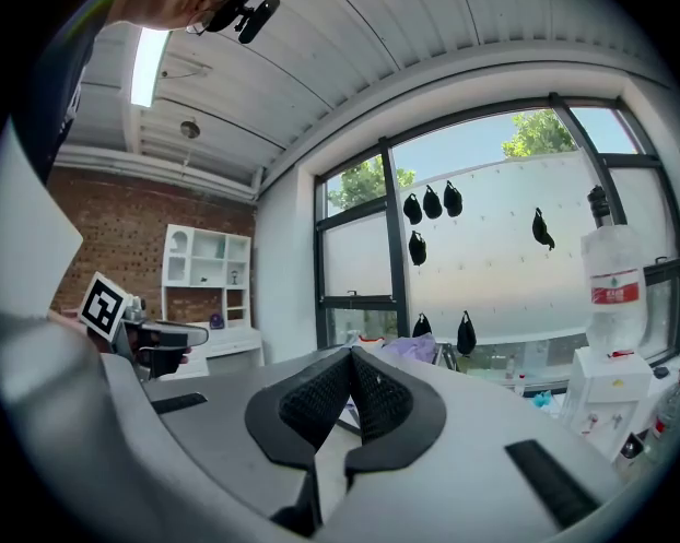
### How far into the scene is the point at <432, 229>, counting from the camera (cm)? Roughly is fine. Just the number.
109

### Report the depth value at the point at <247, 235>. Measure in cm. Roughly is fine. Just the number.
235

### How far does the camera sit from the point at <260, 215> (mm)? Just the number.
2346

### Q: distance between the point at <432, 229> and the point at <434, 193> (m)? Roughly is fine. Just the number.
0.29

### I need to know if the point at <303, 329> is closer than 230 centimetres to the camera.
Yep.

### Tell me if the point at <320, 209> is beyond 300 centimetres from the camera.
Nope.

